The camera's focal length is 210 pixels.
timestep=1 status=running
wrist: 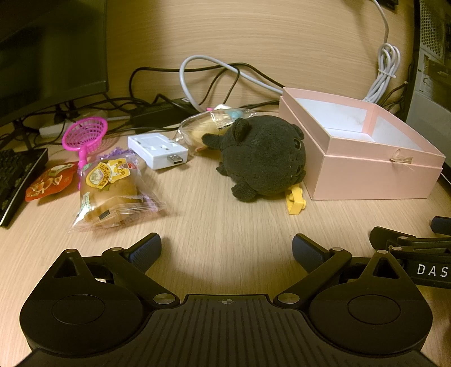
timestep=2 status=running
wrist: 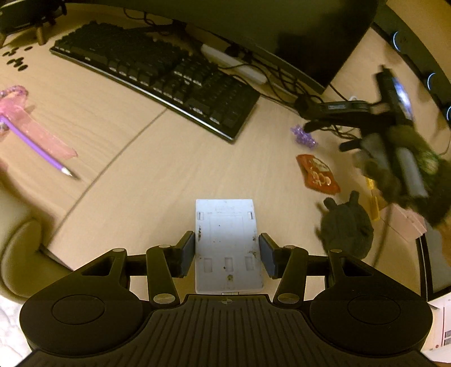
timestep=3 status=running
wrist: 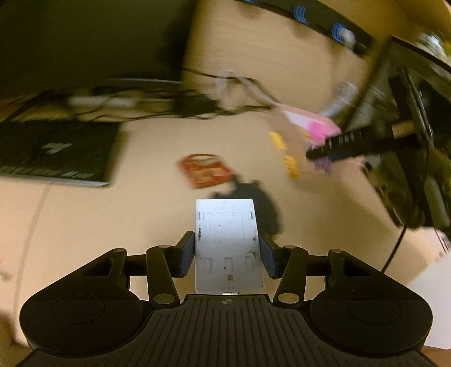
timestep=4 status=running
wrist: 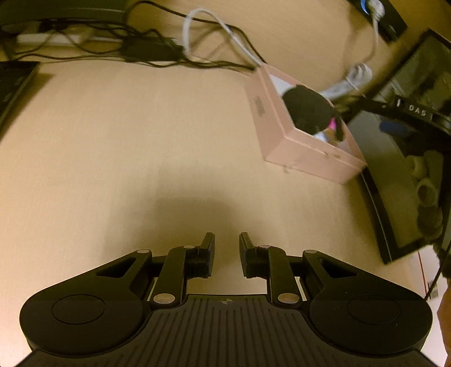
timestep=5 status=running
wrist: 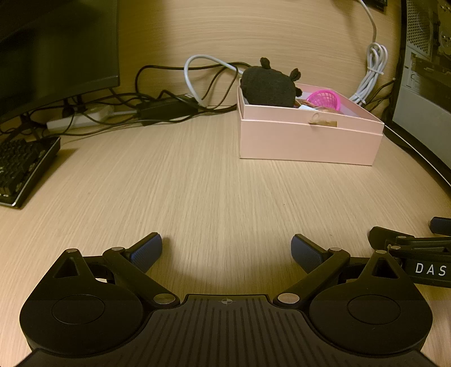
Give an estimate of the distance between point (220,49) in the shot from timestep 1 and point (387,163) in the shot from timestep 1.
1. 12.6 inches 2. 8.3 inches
1. 12.6 inches
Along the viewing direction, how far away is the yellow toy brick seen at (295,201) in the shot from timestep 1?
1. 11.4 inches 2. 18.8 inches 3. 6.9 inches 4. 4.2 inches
3. 6.9 inches
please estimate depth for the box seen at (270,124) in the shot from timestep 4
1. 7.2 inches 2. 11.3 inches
2. 11.3 inches
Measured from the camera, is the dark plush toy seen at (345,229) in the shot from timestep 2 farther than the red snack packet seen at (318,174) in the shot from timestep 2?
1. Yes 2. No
2. No
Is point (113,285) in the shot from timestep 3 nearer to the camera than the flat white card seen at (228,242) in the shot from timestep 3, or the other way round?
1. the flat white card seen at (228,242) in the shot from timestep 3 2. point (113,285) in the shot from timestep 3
2. point (113,285) in the shot from timestep 3
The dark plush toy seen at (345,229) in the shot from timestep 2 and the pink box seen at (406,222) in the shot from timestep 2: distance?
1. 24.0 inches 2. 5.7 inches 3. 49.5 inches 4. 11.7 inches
4. 11.7 inches
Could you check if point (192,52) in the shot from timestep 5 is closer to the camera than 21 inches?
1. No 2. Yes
2. Yes
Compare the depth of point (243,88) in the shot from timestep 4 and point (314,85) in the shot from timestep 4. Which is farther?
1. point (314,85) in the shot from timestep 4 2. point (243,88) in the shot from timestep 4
1. point (314,85) in the shot from timestep 4
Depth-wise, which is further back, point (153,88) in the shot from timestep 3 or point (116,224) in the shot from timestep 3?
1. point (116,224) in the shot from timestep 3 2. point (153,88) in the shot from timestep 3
2. point (153,88) in the shot from timestep 3
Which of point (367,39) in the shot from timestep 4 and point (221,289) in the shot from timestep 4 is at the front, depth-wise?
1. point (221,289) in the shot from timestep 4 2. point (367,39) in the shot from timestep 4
1. point (221,289) in the shot from timestep 4
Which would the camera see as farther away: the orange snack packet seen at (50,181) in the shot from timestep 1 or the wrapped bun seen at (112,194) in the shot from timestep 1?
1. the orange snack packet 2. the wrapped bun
1. the orange snack packet
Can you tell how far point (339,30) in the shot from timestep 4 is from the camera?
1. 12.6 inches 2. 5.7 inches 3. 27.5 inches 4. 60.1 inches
1. 12.6 inches
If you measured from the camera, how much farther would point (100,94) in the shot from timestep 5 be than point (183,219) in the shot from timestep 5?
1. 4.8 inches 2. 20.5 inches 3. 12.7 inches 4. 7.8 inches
4. 7.8 inches
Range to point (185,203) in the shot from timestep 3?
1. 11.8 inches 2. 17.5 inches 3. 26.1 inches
1. 11.8 inches
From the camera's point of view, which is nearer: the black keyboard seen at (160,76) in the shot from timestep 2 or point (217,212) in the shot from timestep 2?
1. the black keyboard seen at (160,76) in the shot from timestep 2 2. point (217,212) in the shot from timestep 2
2. point (217,212) in the shot from timestep 2
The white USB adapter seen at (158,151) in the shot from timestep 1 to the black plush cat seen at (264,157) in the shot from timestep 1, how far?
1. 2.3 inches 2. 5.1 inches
2. 5.1 inches
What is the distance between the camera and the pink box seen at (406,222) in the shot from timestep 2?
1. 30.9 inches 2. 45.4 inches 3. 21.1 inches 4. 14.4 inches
4. 14.4 inches
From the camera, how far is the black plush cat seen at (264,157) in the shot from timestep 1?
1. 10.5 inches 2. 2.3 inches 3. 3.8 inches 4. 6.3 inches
4. 6.3 inches
